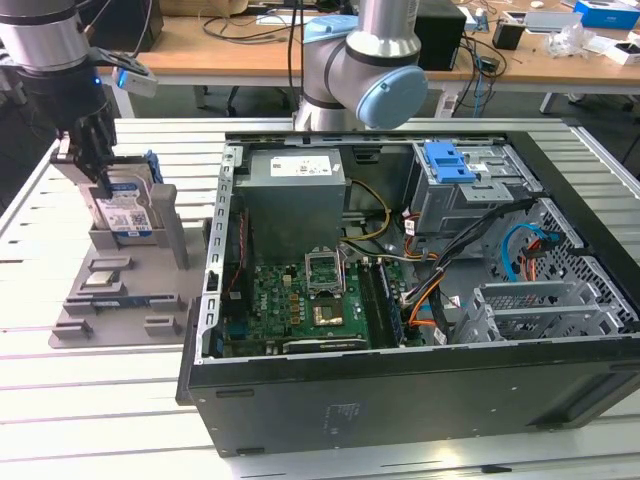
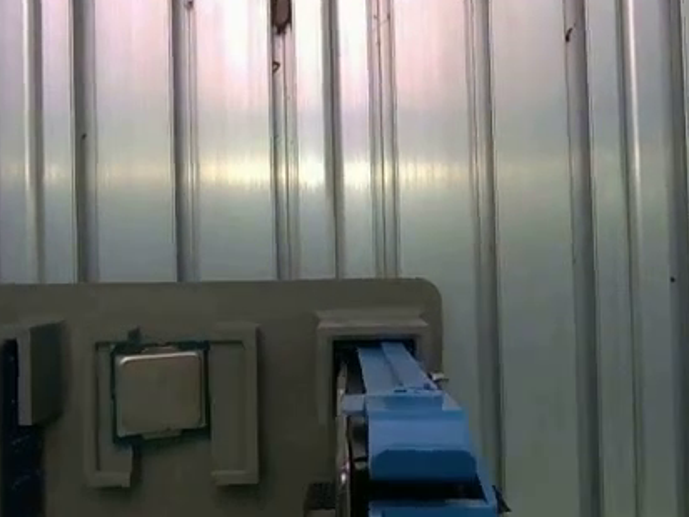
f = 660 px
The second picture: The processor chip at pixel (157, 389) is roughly 33 mm across.
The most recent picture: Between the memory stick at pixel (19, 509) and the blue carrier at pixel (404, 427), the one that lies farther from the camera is the memory stick.
